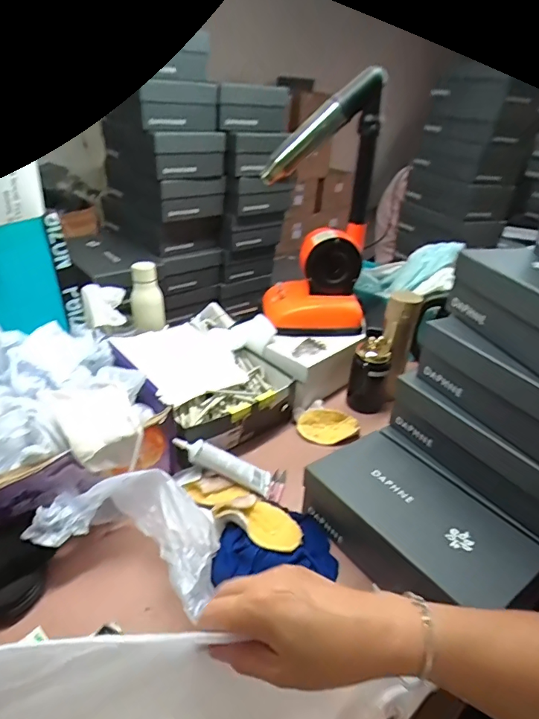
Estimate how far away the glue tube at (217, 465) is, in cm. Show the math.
Edge pixels: (172, 440), (272, 485)
Actual size ≈ 18.0 cm
Apparent size = √((272 - 172)² + (485 - 440)²) = 110 px
Focal length ≈ 470 px
Depth = focal length × actual size / apparent size = 470 × 18.0 / 110 = 76.9 cm
